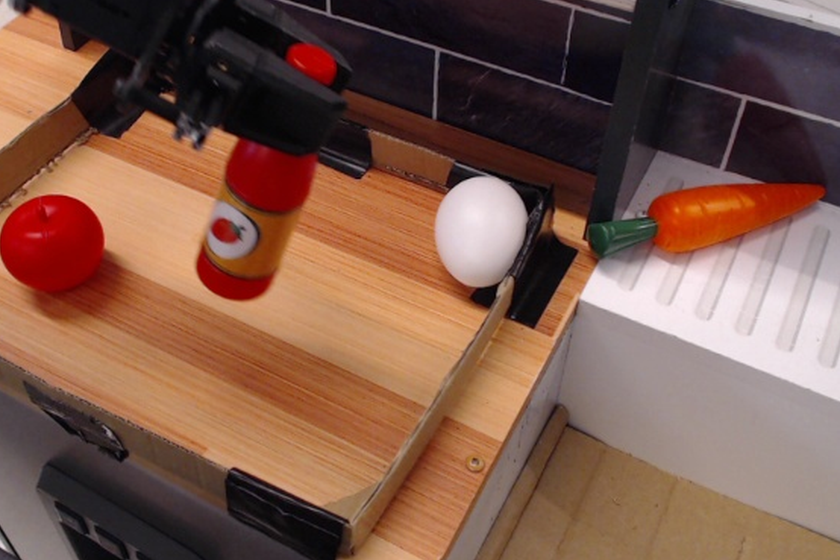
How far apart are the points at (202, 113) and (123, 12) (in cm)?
4.7
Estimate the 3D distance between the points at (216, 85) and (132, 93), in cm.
3.1
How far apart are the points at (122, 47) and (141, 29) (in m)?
0.010
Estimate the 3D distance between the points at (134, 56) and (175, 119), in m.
0.040
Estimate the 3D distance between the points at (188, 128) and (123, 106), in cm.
2.0
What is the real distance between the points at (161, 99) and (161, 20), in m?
0.034
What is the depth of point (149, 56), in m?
0.276
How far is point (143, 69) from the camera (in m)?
0.273
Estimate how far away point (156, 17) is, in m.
0.295
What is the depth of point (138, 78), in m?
0.271
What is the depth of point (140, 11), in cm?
29.4
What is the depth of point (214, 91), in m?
0.289
